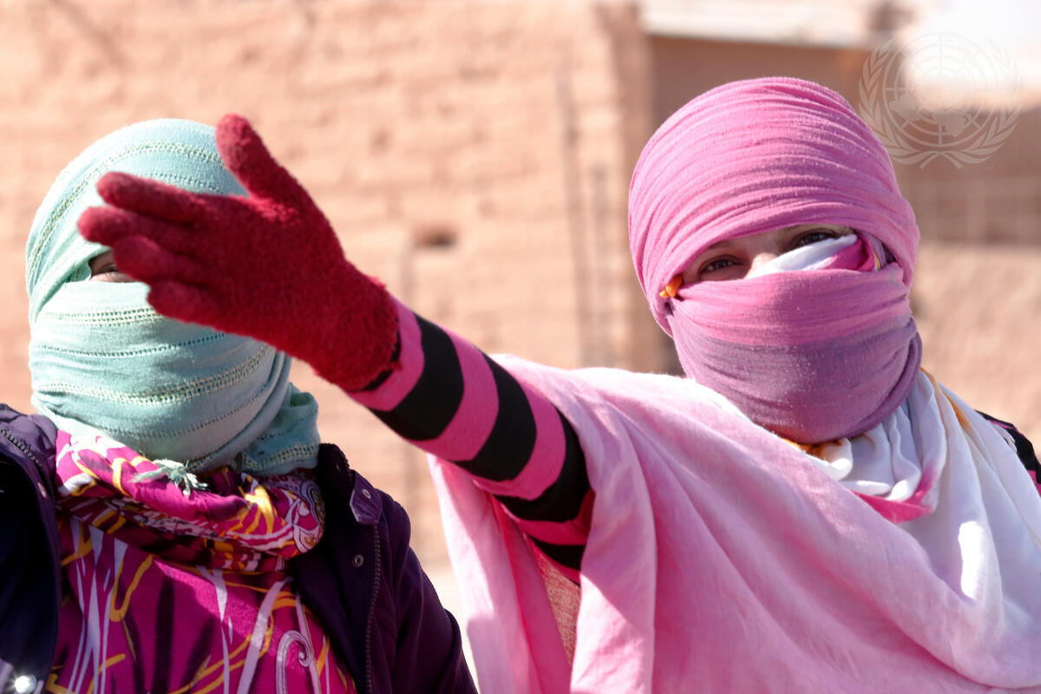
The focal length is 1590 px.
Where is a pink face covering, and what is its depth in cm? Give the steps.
Pixel: (779, 316)
Edge pixels: (719, 88), (844, 434)
Apparent size = sqrt((844 - 719)^2 + (434 - 88)^2) = 368 px
Physical size: about 29.0 cm
Distance = focal length * physical size / apparent size = 1590 * 29.0 / 368 = 125.3 cm
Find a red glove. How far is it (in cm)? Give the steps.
Pixel: (251, 261)
Edge pixels: (104, 177), (391, 345)
Apparent size = sqrt((391 - 104)^2 + (345 - 177)^2) = 333 px
Physical size: about 19.1 cm
Distance = focal length * physical size / apparent size = 1590 * 19.1 / 333 = 91.2 cm
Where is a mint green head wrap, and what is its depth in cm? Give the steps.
Pixel: (151, 348)
Edge pixels: (67, 166), (251, 473)
Apparent size = sqrt((251 - 67)^2 + (473 - 166)^2) = 358 px
Physical size: about 27.2 cm
Distance = focal length * physical size / apparent size = 1590 * 27.2 / 358 = 120.8 cm
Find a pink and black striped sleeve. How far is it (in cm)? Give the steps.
Pixel: (488, 434)
Edge pixels: (399, 344), (588, 532)
Apparent size = sqrt((588 - 399)^2 + (532 - 344)^2) = 267 px
Physical size: about 16.7 cm
Distance = focal length * physical size / apparent size = 1590 * 16.7 / 267 = 99.4 cm
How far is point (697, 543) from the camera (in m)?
1.105
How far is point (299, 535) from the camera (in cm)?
122.1
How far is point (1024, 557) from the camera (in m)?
1.246
